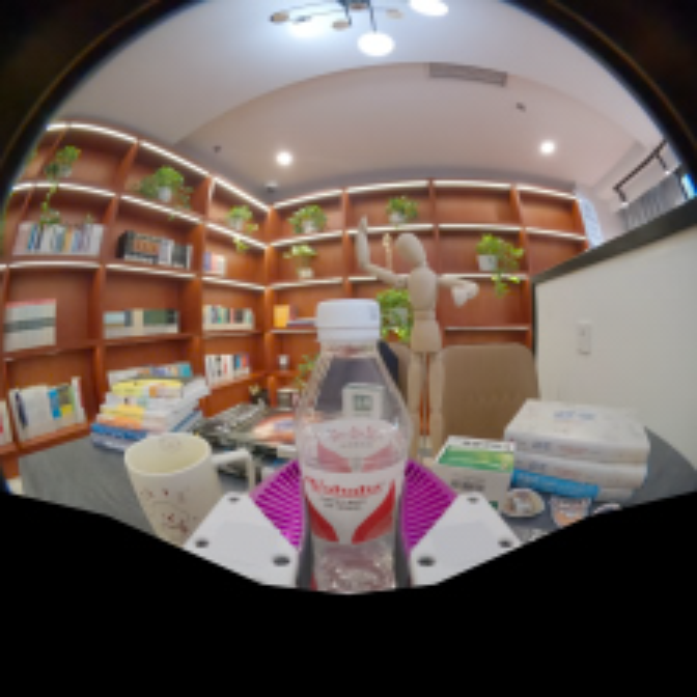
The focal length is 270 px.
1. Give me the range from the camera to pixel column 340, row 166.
Maybe 2.05m.
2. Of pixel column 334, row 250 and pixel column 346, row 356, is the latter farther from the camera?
no
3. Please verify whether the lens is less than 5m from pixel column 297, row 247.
yes
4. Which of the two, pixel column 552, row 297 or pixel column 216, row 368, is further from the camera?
Pixel column 216, row 368 sits farther back.
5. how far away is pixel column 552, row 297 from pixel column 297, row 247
~2.10m
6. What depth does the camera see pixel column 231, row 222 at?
The camera is 2.08m from pixel column 231, row 222.
